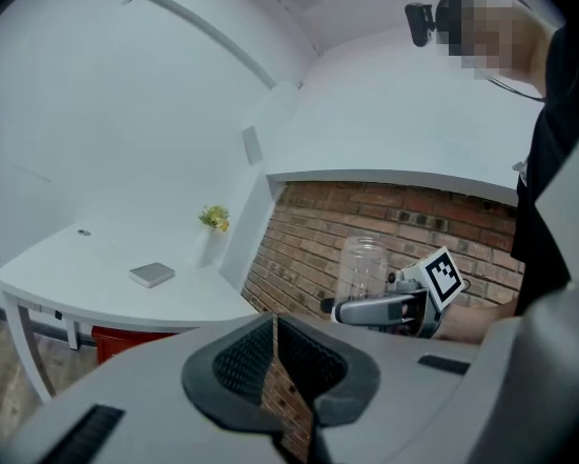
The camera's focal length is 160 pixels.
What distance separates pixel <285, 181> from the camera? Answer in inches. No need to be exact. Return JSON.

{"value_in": 41}

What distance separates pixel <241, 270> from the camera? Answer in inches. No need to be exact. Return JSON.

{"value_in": 38}

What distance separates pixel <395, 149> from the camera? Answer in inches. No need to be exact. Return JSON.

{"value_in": 20}

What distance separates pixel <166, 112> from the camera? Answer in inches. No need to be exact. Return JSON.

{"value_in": 22}

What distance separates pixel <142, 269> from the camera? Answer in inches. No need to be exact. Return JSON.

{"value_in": 16}

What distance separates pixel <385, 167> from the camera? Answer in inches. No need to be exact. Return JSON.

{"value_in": 20}

